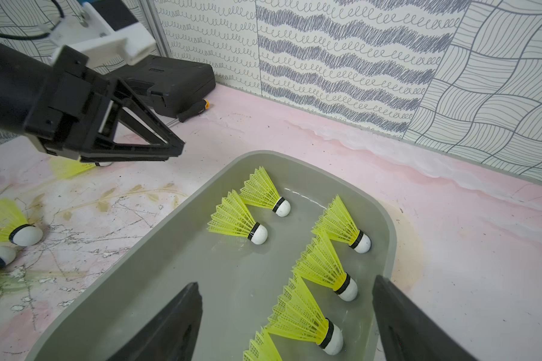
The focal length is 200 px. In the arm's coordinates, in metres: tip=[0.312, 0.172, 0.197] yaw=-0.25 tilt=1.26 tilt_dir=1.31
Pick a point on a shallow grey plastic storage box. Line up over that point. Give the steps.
Shallow grey plastic storage box: pixel (241, 272)
Going straight down, the gripper lands at: (280, 351)
Error right in the picture: about -0.055 m
Error up in the picture: about 0.078 m
Picture right, in the arm's axes = (cos(yaw), sin(yaw)) = (cos(-0.25), sin(-0.25)) = (0.969, -0.247)
Picture up, in the arm's axes = (-sin(yaw), cos(yaw)) = (0.247, 0.969)
Move = error right * picture right + error up * picture up = -0.055 * (0.969, -0.247) + 0.078 * (0.247, 0.969) = (-0.034, 0.089) m
Target = tip + move = (0.312, 0.172) + (-0.034, 0.089) = (0.278, 0.261) m
Distance to move = sqrt((-0.034)^2 + 0.089^2) = 0.095 m
Lined up before moving (within 0.02 m)? 0.095 >= 0.02, so no
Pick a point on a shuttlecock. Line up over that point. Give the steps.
Shuttlecock: pixel (259, 193)
Going straight down, the gripper lands at: (280, 351)
Error right in the picture: about -0.038 m
Error up in the picture: about 0.172 m
Picture right, in the arm's axes = (cos(yaw), sin(yaw)) = (cos(-0.25), sin(-0.25)) = (0.969, -0.247)
Picture up, in the arm's axes = (-sin(yaw), cos(yaw)) = (0.247, 0.969)
Move = error right * picture right + error up * picture up = -0.038 * (0.969, -0.247) + 0.172 * (0.247, 0.969) = (0.006, 0.176) m
Target = tip + move = (0.312, 0.172) + (0.006, 0.176) = (0.318, 0.348) m
Distance to move = sqrt(0.006^2 + 0.176^2) = 0.176 m
Lined up before moving (within 0.02 m)? 0.176 >= 0.02, so no
